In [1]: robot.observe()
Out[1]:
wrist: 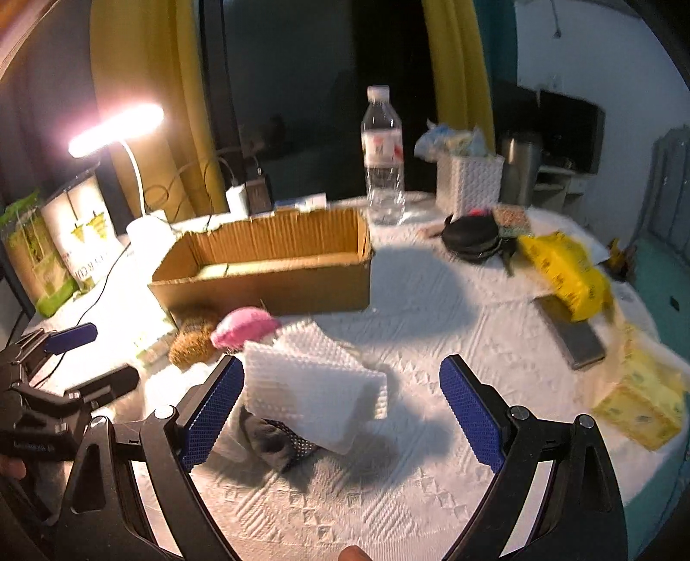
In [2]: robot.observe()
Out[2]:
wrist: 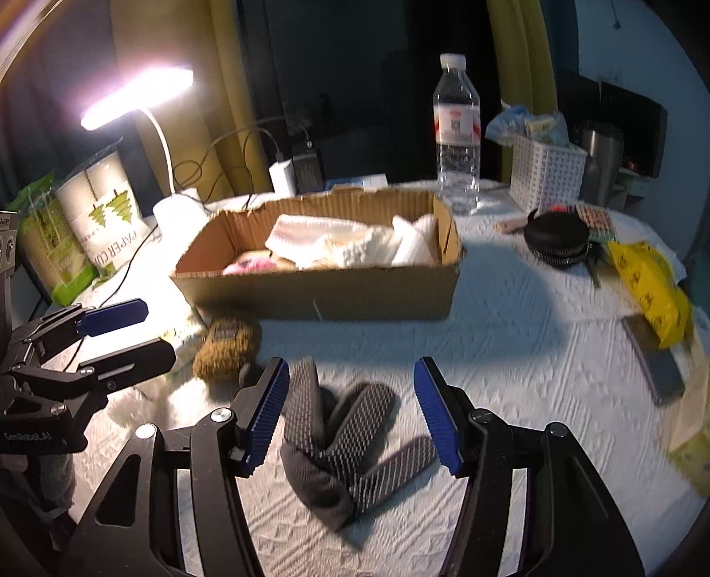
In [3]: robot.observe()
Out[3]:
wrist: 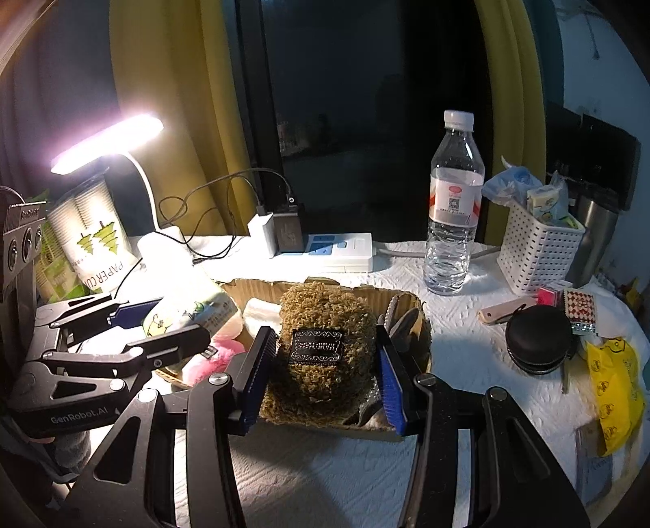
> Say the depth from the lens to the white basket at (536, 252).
roughly 228mm
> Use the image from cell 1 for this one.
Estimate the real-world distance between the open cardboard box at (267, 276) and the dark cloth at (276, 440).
roughly 144mm
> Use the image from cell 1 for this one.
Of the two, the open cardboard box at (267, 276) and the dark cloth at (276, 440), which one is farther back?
the open cardboard box
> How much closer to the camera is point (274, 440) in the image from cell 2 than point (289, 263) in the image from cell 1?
199mm
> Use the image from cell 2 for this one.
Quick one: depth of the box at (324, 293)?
roughly 210mm
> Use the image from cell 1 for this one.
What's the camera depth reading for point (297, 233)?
roughly 353mm
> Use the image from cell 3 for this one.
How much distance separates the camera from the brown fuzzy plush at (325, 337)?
roughly 103mm
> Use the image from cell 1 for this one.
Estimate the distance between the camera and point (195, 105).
roughly 456mm
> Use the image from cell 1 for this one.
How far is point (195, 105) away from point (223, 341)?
roughly 582mm
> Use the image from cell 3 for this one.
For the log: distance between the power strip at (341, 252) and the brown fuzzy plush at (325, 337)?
roughly 267mm
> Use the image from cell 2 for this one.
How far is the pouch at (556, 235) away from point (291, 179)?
roughly 369mm
